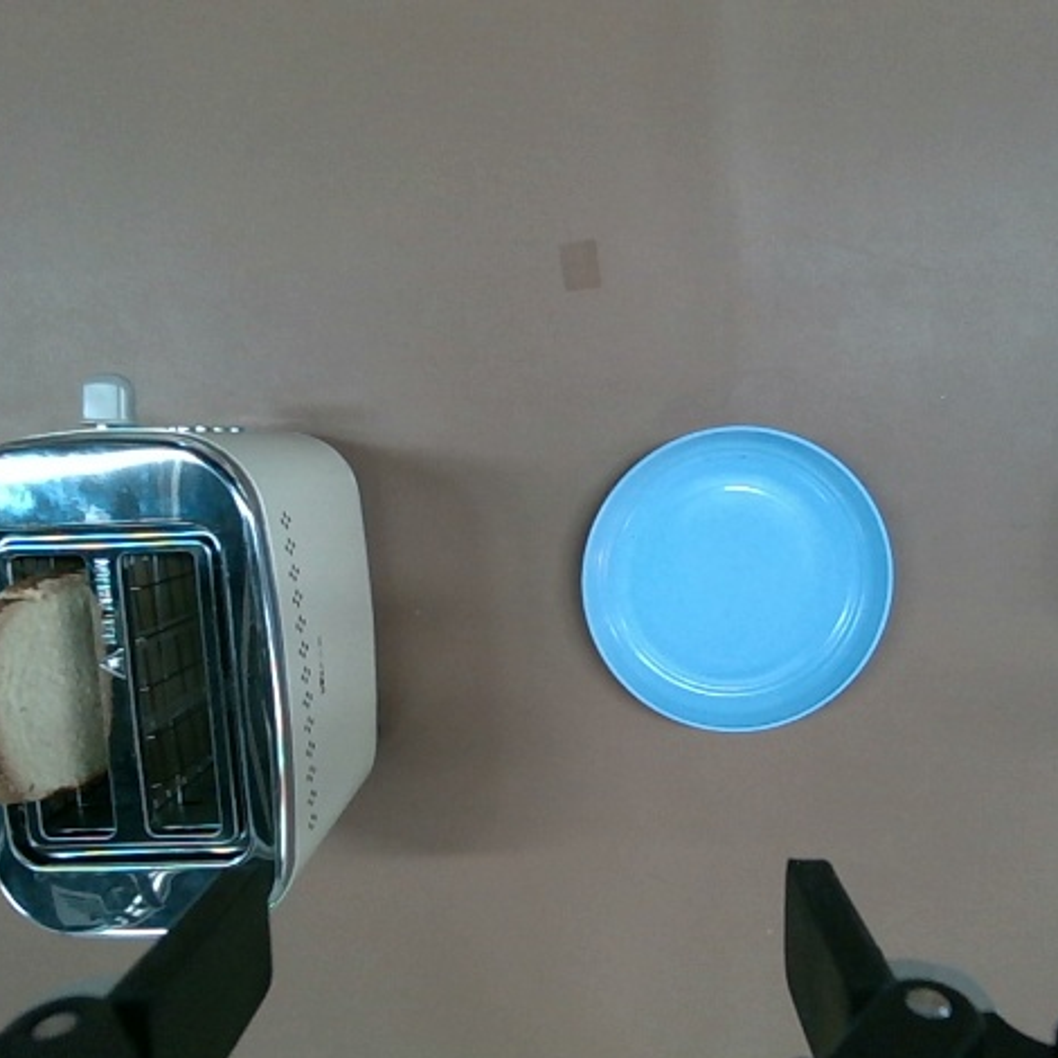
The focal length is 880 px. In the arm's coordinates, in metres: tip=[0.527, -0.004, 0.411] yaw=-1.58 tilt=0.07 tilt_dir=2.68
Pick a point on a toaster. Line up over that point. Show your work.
Toaster: pixel (212, 534)
Spot straight below the gripper: (590, 554)
Error right in the image ≈ -0.168 m
Error up in the image ≈ 0.037 m
Image right, in the arm's axes = (cos(yaw), sin(yaw)) = (cos(-1.58), sin(-1.58)) = (-0.009, -1.000)
Image up, in the arm's axes = (-sin(yaw), cos(yaw)) = (1.000, -0.009)
Move = error right × image right + error up × image up = -0.168 × (-0.009, -1.000) + 0.037 × (1.000, -0.009) = (0.039, 0.168) m
Goal = tip + move = (0.527, -0.004) + (0.039, 0.168) = (0.566, 0.164) m
Length of the move = √(0.039² + 0.168²) = 0.172 m
Already lined up (within 0.02 m)? 0.172 ≥ 0.02, so no
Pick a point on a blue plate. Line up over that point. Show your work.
Blue plate: pixel (739, 550)
Spot straight below the gripper: (590, 554)
Error right in the image ≈ 0.097 m
Error up in the image ≈ -0.001 m
Image right, in the arm's axes = (cos(yaw), sin(yaw)) = (cos(-1.58), sin(-1.58)) = (-0.009, -1.000)
Image up, in the arm's axes = (-sin(yaw), cos(yaw)) = (1.000, -0.009)
Move = error right × image right + error up × image up = 0.097 × (-0.009, -1.000) + (-0.001) × (1.000, -0.009) = (-0.002, -0.097) m
Goal = tip + move = (0.527, -0.004) + (-0.002, -0.097) = (0.525, -0.101) m
Length of the move = √((-0.002)² + (-0.097)²) = 0.097 m
Already lined up (within 0.02 m)? 0.097 ≥ 0.02, so no
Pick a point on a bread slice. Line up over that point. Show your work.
Bread slice: pixel (28, 687)
Spot straight below the gripper: (590, 554)
Error right in the image ≈ -0.248 m
Error up in the image ≈ -0.027 m
Image right, in the arm's axes = (cos(yaw), sin(yaw)) = (cos(-1.58), sin(-1.58)) = (-0.009, -1.000)
Image up, in the arm's axes = (-sin(yaw), cos(yaw)) = (1.000, -0.009)
Move = error right × image right + error up × image up = -0.248 × (-0.009, -1.000) + (-0.027) × (1.000, -0.009) = (-0.025, 0.248) m
Goal = tip + move = (0.527, -0.004) + (-0.025, 0.248) = (0.502, 0.244) m
Length of the move = √((-0.025)² + 0.248²) = 0.249 m
Already lined up (within 0.02 m)? 0.249 ≥ 0.02, so no
